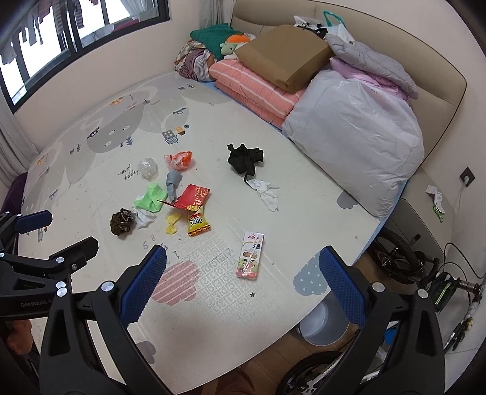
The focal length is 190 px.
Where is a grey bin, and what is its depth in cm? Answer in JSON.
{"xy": [323, 322], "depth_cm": 71.8}
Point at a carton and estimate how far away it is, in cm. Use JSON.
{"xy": [251, 256], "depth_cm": 44.7}
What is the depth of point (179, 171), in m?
0.627
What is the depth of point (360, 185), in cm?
51.3
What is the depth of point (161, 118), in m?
0.815
